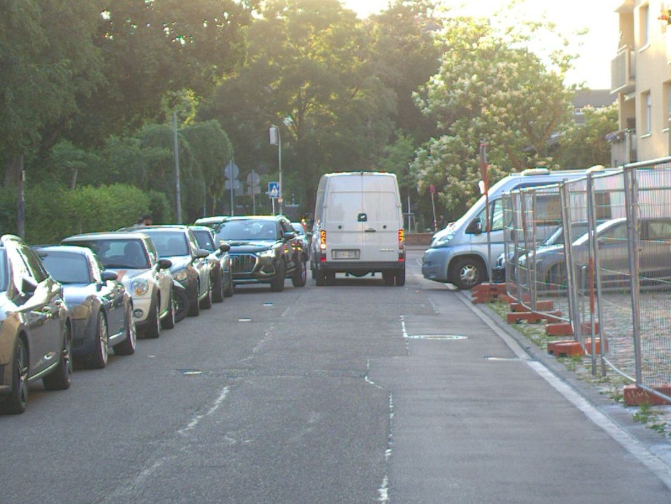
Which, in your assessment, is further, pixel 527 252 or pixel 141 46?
pixel 141 46

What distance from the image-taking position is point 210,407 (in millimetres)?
17495

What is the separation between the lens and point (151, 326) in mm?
25315

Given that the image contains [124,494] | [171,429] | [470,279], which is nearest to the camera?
[124,494]

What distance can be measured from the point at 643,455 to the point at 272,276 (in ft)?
99.2

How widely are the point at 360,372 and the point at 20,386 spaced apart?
596 cm

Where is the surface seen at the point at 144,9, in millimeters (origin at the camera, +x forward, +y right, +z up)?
(52250, -4666, 5879)

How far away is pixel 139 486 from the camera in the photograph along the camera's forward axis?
12.2 metres

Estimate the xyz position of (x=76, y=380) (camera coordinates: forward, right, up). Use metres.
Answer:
(19.60, -2.37, -1.17)

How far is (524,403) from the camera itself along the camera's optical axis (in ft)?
60.2

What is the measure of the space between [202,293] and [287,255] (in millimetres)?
11533

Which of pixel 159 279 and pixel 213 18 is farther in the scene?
pixel 213 18

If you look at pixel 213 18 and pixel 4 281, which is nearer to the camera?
pixel 4 281

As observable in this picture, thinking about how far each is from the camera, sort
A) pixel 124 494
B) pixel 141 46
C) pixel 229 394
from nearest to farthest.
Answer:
1. pixel 124 494
2. pixel 229 394
3. pixel 141 46

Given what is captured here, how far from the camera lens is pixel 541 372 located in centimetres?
2221

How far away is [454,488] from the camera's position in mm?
12344

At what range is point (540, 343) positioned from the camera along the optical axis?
2690cm

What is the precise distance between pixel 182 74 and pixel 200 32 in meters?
1.27

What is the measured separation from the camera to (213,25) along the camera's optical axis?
177 ft

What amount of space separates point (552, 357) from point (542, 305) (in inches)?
405

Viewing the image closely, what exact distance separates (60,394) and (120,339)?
316 cm

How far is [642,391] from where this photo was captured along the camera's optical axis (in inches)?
760

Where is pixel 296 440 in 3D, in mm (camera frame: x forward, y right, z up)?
(14756, -270, -1294)
